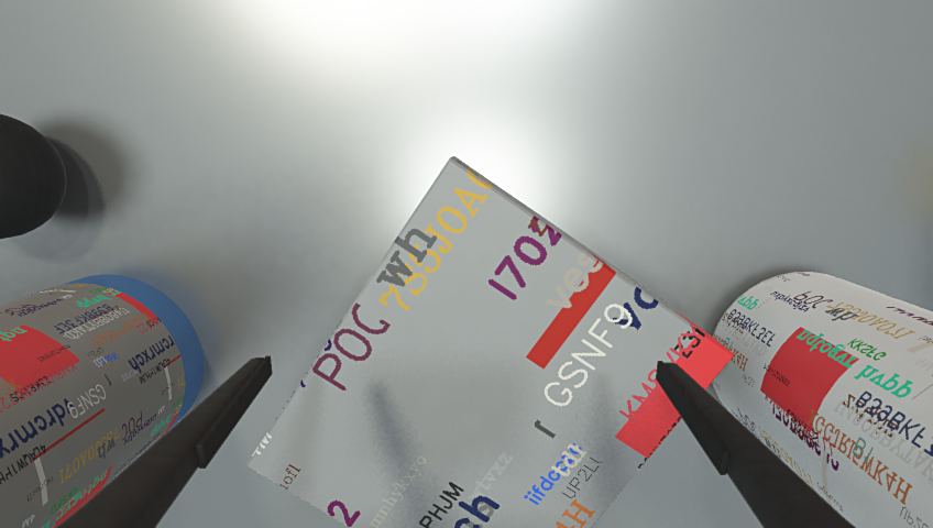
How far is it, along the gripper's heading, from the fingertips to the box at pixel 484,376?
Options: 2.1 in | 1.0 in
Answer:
2.1 in
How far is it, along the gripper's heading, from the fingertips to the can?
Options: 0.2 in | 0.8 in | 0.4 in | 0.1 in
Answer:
0.8 in
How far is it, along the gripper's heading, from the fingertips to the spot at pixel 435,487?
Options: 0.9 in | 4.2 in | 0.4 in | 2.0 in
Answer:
2.0 in
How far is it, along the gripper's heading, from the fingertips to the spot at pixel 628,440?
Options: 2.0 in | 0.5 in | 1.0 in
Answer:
2.0 in
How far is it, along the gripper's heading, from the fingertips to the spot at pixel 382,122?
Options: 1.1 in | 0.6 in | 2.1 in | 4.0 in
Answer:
4.0 in
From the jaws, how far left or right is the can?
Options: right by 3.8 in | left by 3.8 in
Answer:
right by 3.8 in
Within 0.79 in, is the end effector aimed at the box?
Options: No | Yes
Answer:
No
